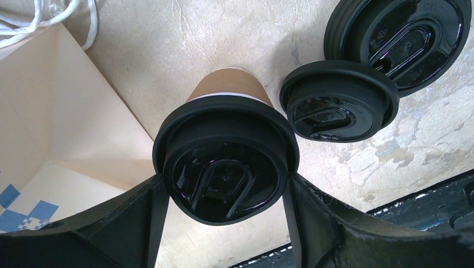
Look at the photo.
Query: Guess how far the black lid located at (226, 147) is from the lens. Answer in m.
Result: 0.125 m.
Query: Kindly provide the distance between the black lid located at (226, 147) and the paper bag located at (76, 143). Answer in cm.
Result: 14.1 cm.
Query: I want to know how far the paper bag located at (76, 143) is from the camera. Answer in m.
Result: 0.191 m.
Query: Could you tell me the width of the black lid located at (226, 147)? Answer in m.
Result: 0.077 m.
